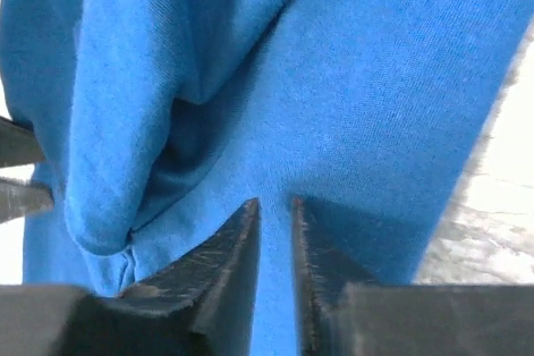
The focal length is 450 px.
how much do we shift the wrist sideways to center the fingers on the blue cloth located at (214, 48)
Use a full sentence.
To be in line with the blue cloth located at (214, 48), the fingertips should slide 1.9 centimetres to the left.
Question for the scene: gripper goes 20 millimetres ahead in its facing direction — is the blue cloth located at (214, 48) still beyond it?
yes
